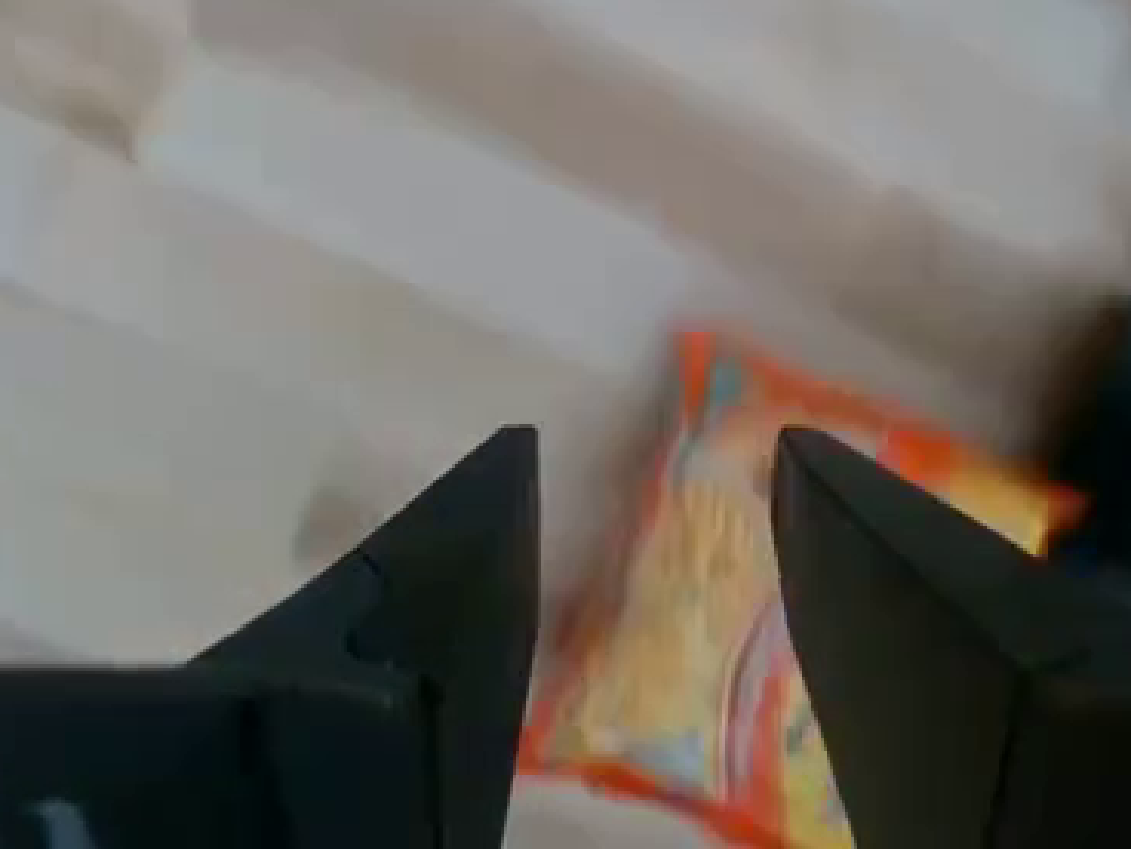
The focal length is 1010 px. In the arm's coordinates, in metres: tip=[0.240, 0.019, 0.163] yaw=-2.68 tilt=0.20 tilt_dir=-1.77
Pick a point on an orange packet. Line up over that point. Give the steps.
Orange packet: pixel (726, 619)
Spot straight below the gripper: (523, 246)
Gap right in the picture ~ 0.050 m
Gap up in the picture ~ -0.095 m
Picture right, in the arm's axes = (cos(yaw), sin(yaw)) = (cos(-2.68), sin(-2.68)) = (-0.895, -0.445)
Picture up, in the arm's axes = (-sin(yaw), cos(yaw)) = (0.445, -0.895)
Move = gap right * picture right + gap up * picture up = 0.050 * (-0.895, -0.445) + (-0.095) * (0.445, -0.895) = (-0.087, 0.063) m
Target = tip + move = (0.240, 0.019) + (-0.087, 0.063) = (0.153, 0.082) m
Distance to move = sqrt((-0.087)**2 + 0.063**2) = 0.107 m
Lined up already (within 0.02 m)? 0.107 >= 0.02, so no
